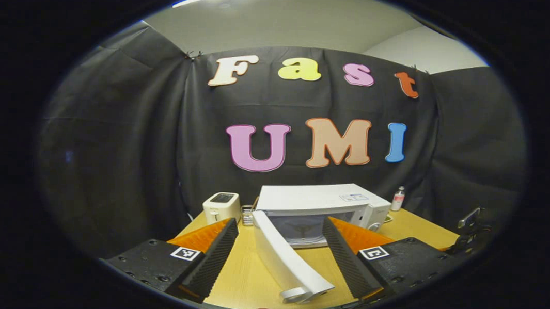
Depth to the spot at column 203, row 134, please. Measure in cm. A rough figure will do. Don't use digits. seventy-seven centimetres
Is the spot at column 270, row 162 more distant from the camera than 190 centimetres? no
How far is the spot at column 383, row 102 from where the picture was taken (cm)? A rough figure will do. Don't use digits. seventy-two centimetres
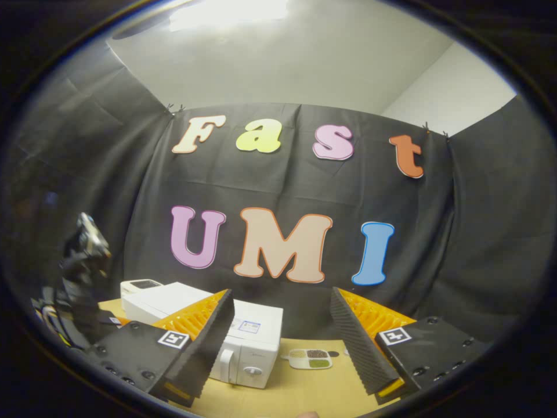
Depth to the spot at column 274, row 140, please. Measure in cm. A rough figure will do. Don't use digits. eighty-six centimetres
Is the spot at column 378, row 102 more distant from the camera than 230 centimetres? no
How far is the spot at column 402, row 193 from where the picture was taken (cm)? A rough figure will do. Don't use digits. seventy-three centimetres
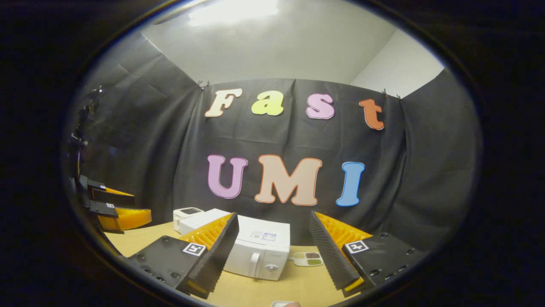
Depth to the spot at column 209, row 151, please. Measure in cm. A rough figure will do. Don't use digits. eighty-eight centimetres
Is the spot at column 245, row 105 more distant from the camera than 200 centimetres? no
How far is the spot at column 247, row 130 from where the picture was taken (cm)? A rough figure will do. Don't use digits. eighty-eight centimetres
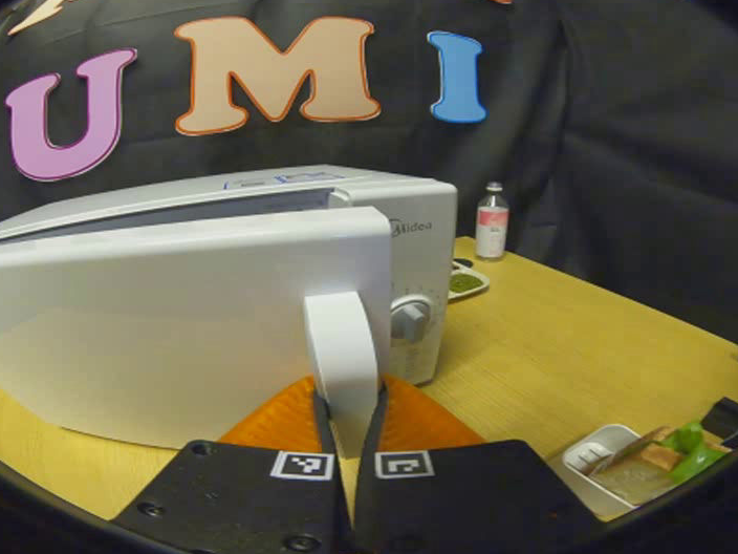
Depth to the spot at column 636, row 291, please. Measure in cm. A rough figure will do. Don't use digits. seventy-two centimetres
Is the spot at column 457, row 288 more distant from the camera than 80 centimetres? no
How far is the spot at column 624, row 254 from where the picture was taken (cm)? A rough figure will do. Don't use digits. sixty-nine centimetres
